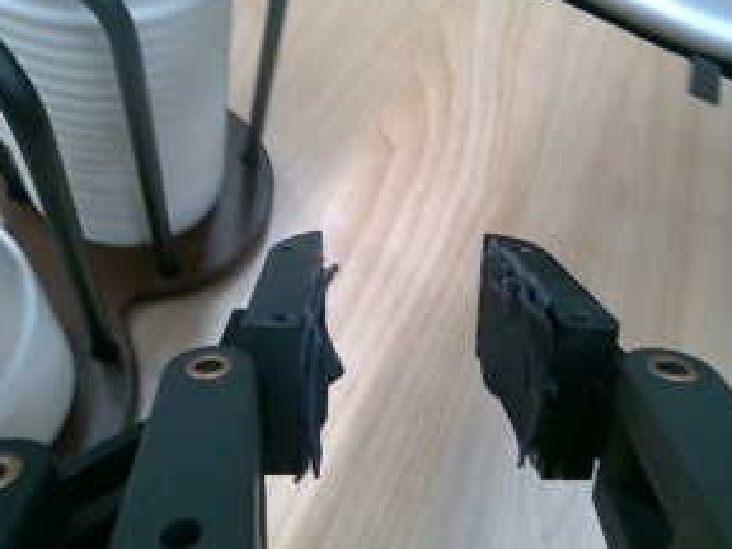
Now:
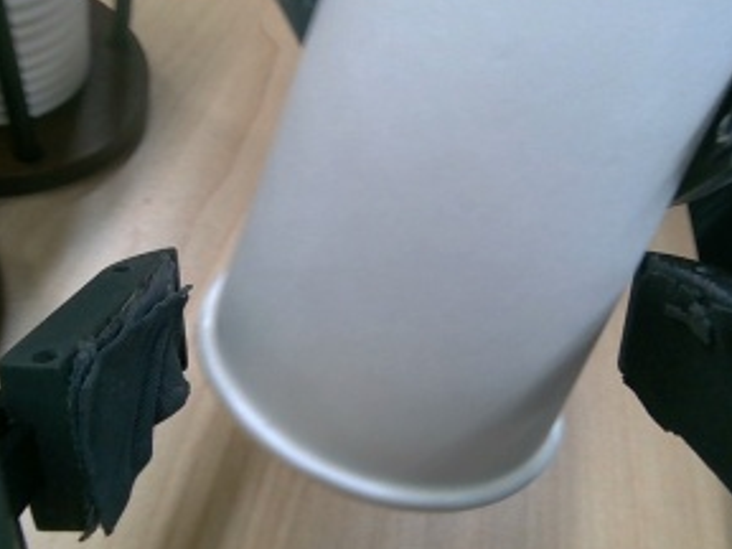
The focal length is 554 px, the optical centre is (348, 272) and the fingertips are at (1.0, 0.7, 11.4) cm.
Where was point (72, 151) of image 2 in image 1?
[204, 263]
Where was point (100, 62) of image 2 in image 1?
[232, 175]
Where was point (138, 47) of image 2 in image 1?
[267, 157]
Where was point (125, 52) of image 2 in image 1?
[255, 166]
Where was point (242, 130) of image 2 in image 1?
[354, 236]
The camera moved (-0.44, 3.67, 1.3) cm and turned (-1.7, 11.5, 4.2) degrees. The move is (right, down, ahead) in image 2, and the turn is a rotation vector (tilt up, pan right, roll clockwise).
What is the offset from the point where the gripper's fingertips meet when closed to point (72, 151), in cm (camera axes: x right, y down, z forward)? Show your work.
Match in image 1: (204, 263)
Lens distortion: small
With the camera's turn undone = (204, 263) rotated by (1.7, -11.5, -4.2) degrees = (76, 261)
Shift in y = 261 − 151 = 110 px
Pixels from centre = 261 − 272 = -11 px
Depth = (focal length × move down − pixels from centre × move ahead) / shift = (554 × 3.67 − (-11) × 1.3) / 110 = (2033.18 − (-14.3)) / 110 = 2047.48 / 110 = 18.6 cm
Right of the camera = (x − centre x) × depth / focal length = (72 − 348) × 18.6 / 554 = -9.3 cm
Down from the camera = (y − centre y) × depth / focal length = (151 − 272) × 18.6 / 554 = -4.1 cm
Offset = (right, down, depth) − fingertips = (-9.3, -4.1, 18.6) − (1.0, 0.7, 11.4) = (-10.3, -4.8, 7.2) cm
Between the fingers? no
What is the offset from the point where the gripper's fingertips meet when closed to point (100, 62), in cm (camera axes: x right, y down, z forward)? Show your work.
Match in image 1: (232, 175)
Lens distortion: small
With the camera's turn undone = (232, 175) rotated by (1.7, -11.5, -4.2) degrees = (100, 164)
Shift in y = 164 − 62 = 102 px
Pixels from centre = 164 − 272 = -108 px
Depth = (focal length × move down − pixels from centre × move ahead) / shift = (554 × 3.67 − (-108) × 1.3) / 102 = (2033.18 − (-140.4)) / 102 = 2173.58 / 102 = 21.3 cm
Right of the camera = (x − centre x) × depth / focal length = (100 − 348) × 21.3 / 554 = -9.5 cm
Down from the camera = (y − centre y) × depth / focal length = (62 − 272) × 21.3 / 554 = -8.1 cm
Offset = (right, down, depth) − fingertips = (-9.5, -8.1, 21.3) − (1.0, 0.7, 11.4) = (-10.5, -8.8, 9.9) cm
Between the fingers? no
